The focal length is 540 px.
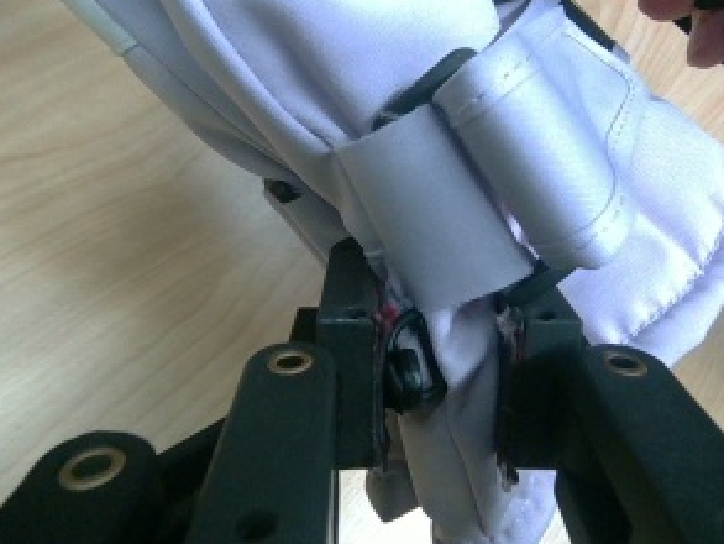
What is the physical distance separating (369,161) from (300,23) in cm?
1.9

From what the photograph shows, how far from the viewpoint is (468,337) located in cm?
8.4

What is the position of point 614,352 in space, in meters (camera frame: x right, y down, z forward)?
(0.036, 0.012, 0.076)

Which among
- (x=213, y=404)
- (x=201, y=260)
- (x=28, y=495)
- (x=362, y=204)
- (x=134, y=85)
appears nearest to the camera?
(x=28, y=495)

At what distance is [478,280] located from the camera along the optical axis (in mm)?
77

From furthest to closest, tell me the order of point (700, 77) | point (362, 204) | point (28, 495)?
point (700, 77), point (362, 204), point (28, 495)

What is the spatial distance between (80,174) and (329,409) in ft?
0.653

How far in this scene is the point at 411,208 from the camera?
0.243 feet

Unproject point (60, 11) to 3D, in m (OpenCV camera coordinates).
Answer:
(-0.140, -0.122, 0.248)

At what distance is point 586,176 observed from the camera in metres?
0.067

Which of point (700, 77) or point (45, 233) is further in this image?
point (700, 77)

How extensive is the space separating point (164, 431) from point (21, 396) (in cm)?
4.8

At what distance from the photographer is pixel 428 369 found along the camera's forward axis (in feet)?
0.276

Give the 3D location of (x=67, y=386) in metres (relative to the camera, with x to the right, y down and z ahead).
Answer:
(-0.102, 0.040, 0.187)

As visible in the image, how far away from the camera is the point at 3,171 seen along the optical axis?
8.30 inches

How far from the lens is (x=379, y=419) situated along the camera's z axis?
84 mm

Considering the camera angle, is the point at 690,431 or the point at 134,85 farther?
the point at 134,85

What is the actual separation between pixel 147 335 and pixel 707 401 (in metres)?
0.260

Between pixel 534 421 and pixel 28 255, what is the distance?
0.194m

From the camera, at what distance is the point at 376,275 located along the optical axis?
0.288ft

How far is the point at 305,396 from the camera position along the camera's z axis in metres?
0.066

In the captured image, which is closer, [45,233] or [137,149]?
[45,233]
